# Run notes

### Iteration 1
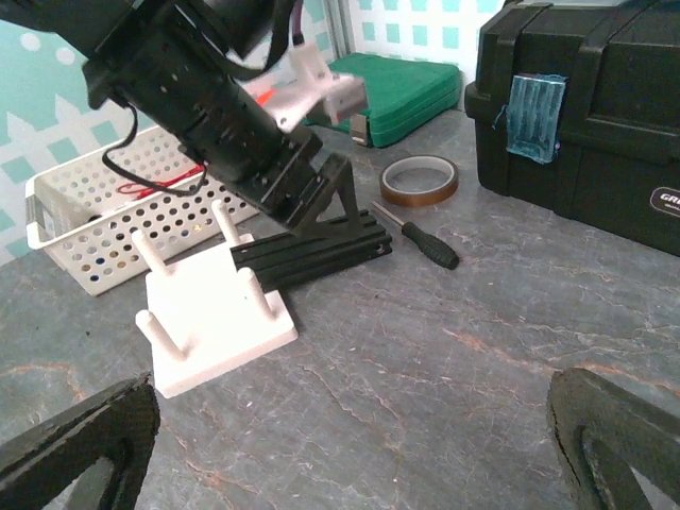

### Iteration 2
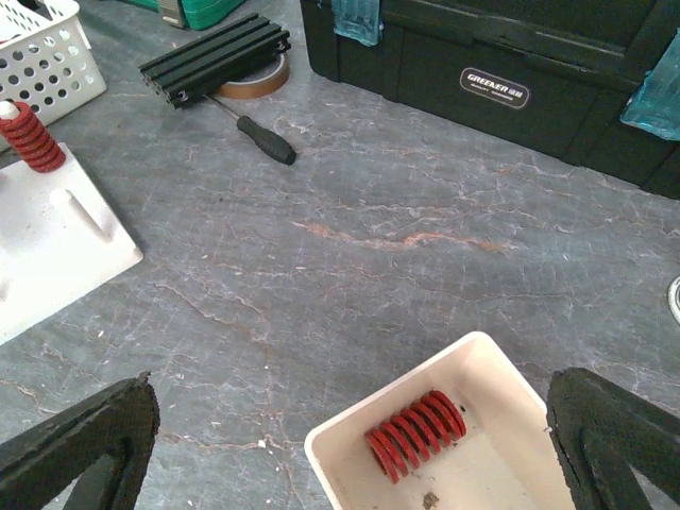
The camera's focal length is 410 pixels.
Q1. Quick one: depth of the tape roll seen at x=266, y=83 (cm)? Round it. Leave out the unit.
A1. 42

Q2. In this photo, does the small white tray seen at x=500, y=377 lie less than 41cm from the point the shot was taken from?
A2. yes

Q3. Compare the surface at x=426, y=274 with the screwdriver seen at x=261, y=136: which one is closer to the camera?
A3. surface at x=426, y=274

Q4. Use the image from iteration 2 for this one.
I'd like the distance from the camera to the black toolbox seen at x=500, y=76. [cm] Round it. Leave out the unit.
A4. 34

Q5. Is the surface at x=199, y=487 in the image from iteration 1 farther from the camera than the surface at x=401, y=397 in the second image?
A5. yes

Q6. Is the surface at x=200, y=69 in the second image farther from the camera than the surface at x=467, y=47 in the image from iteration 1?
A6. no

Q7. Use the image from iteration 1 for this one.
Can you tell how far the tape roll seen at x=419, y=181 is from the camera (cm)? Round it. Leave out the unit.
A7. 50

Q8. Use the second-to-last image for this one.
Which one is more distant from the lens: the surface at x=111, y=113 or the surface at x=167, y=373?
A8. surface at x=111, y=113

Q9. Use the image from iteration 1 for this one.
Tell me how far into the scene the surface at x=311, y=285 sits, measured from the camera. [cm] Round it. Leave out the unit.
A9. 40

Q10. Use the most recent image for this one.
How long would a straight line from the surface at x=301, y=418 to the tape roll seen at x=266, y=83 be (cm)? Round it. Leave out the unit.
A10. 33

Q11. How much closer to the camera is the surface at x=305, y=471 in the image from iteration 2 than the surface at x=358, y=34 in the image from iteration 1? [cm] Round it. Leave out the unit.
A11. 50

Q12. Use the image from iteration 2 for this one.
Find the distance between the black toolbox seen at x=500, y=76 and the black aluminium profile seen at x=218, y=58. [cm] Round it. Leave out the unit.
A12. 27

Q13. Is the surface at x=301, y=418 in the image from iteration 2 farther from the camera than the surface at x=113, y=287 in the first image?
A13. no

